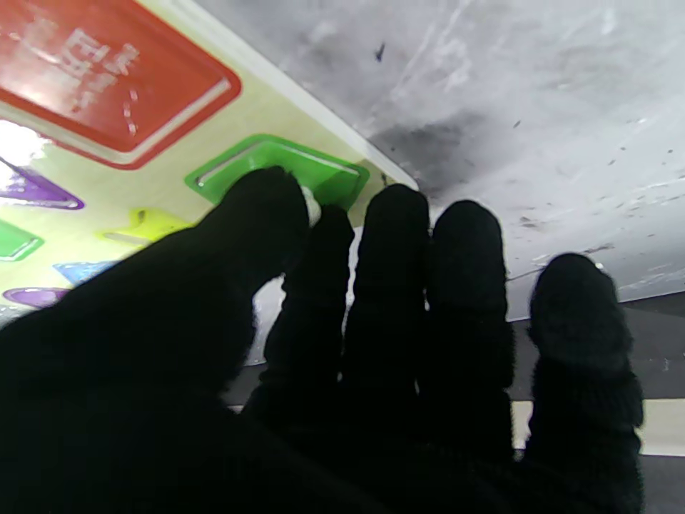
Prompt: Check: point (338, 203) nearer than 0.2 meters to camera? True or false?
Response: True.

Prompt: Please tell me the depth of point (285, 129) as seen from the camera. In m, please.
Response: 0.094 meters.

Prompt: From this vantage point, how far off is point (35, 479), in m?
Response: 0.045 meters.

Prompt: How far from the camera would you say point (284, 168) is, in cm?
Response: 10.8 centimeters.

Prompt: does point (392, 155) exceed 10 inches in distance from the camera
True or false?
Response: False.

